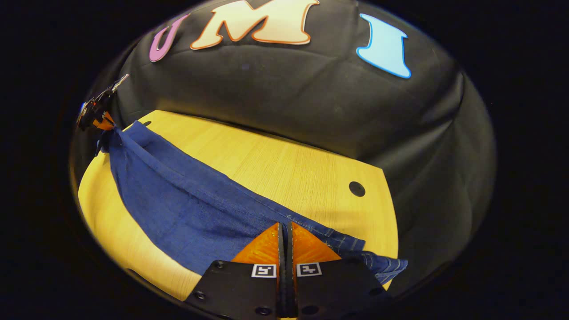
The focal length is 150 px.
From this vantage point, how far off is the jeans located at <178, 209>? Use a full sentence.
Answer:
As far as I can tell, the jeans located at <178, 209> are 19.9 cm from the camera.
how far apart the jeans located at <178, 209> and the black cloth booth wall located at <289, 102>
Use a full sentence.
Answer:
distance from the jeans located at <178, 209> to the black cloth booth wall located at <289, 102> is roughly 38.5 cm
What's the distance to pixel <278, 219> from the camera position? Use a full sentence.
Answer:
The camera's distance to pixel <278, 219> comes out to 23.8 cm.
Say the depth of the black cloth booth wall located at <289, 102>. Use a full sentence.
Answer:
The range from the camera to the black cloth booth wall located at <289, 102> is 35.5 cm.
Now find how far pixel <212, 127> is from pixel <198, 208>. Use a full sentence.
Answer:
In the real scene, pixel <198, 208> and pixel <212, 127> are separated by 37.2 cm, point to point.
